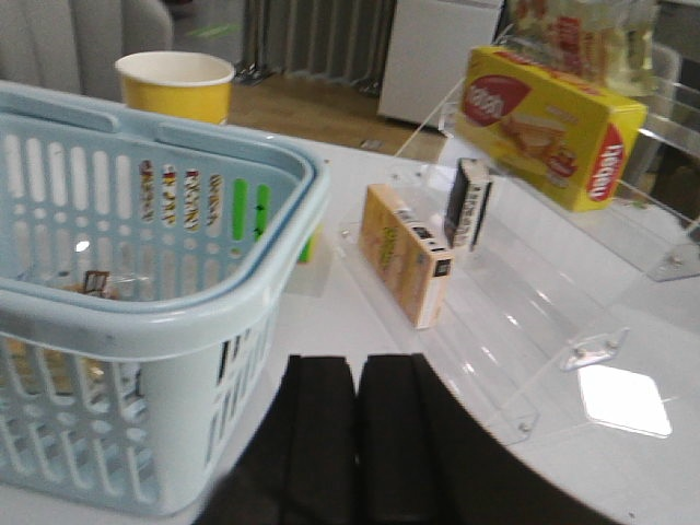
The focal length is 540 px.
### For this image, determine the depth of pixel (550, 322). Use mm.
roughly 559 mm

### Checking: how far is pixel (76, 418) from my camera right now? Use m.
roughly 0.29 m

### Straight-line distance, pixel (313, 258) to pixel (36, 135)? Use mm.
roughly 296 mm

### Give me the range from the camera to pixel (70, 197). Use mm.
roughly 441 mm

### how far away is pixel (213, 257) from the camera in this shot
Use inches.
roughly 17 in

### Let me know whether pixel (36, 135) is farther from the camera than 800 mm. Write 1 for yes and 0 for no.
0

